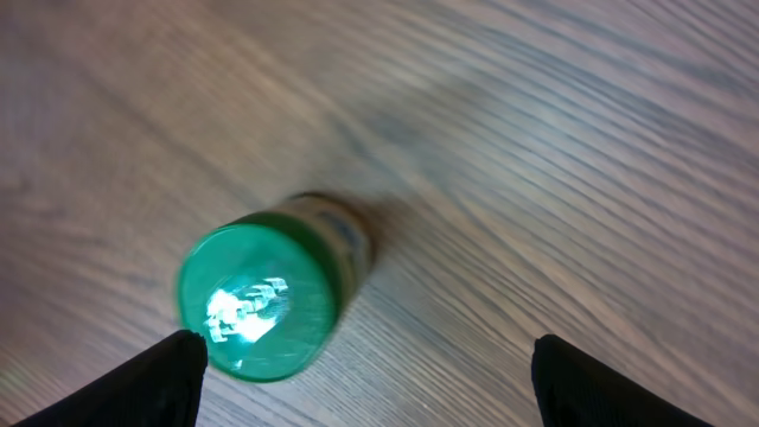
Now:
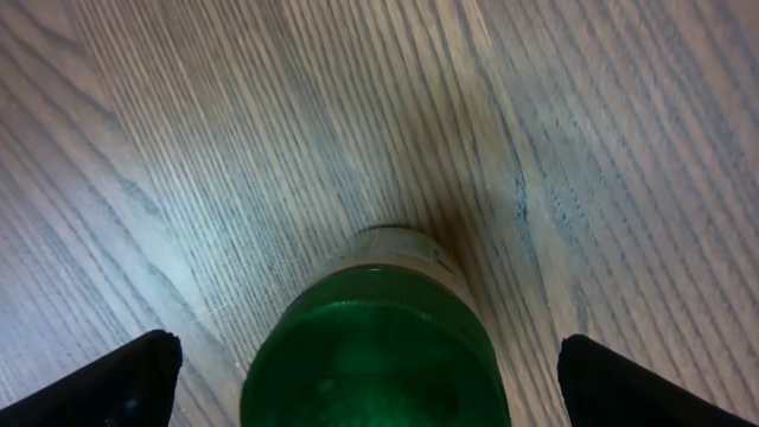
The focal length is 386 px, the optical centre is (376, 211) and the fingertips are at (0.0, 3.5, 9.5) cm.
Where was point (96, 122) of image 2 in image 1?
[94, 249]
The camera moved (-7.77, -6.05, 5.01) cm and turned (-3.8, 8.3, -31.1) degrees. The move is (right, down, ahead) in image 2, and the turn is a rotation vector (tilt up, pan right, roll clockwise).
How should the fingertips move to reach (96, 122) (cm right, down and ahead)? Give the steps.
In image 1: (94, 249)
Lens distortion: small
With the camera's turn undone = (94, 249) rotated by (3.8, -8.3, 31.1) degrees = (29, 40)
Parallax in y = 40 - 122 = -82 px
Pixels from centre = 40 - 211 = -171 px
Depth = (focal length * move down - pixels from centre * move ahead) / parallax = (386 * (-6.05) - (-171) * 5.01) / (-82) = (-2335.3 - (-856.71)) / (-82) = -1478.59 / (-82) = 18.0 cm
Right of the camera ~ -13.2 cm
Down from the camera ~ -4.2 cm
Offset = (right, down, depth) - fingertips = (-13.2, -4.2, 18.0) - (0.0, 3.5, 9.5) = (-13.2, -7.7, 8.5) cm
Between the fingers? no
